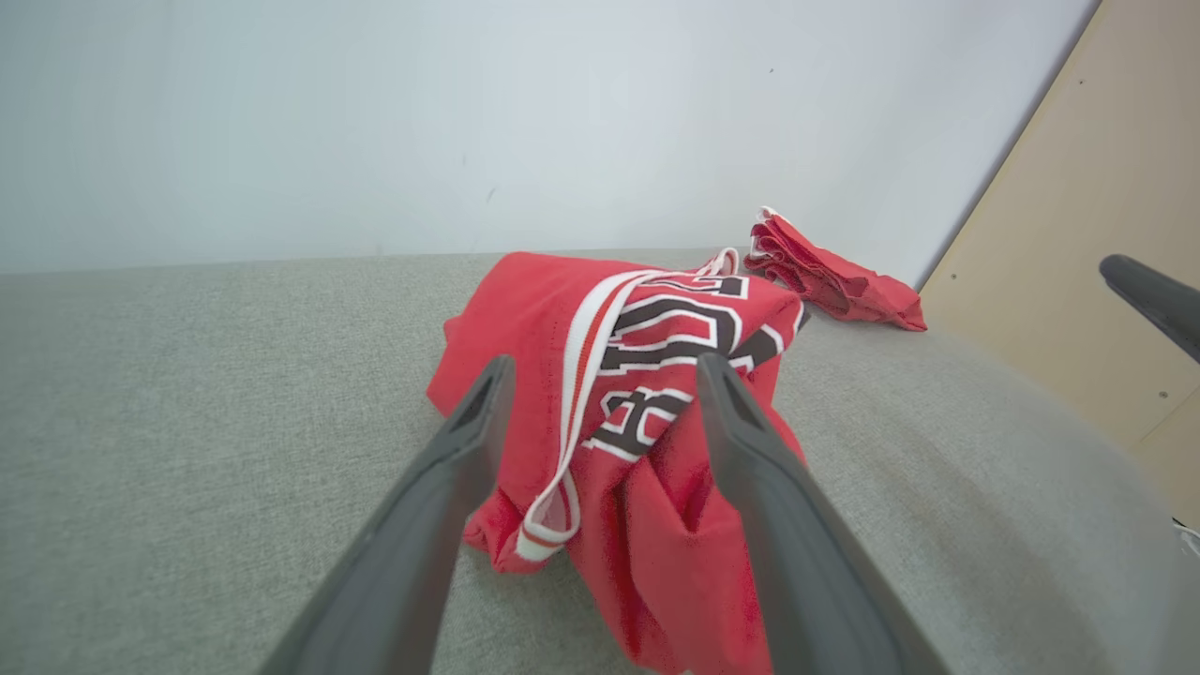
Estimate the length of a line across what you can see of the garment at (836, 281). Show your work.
Real span ≈ 19.1 cm
Opposite edges: (751, 234), (923, 330)
Apparent span = √((923 − 751)² + (330 − 234)²) = 197 px
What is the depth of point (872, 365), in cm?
35.1
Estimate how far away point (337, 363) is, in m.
0.218
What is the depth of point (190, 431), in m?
0.170
